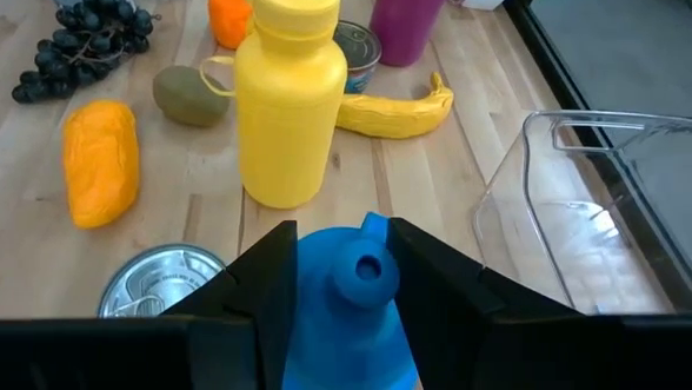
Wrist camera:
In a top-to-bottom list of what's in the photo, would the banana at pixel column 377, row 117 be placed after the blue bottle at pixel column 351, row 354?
no

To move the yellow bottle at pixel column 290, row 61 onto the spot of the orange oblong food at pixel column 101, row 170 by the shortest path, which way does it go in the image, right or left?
left

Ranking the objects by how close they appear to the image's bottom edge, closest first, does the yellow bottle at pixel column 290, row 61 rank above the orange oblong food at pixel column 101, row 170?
no

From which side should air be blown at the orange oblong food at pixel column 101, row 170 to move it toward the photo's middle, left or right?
left

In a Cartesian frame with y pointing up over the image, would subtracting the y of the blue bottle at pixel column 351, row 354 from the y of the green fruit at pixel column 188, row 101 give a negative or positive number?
positive

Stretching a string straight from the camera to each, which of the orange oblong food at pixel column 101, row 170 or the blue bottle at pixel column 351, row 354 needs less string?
the blue bottle

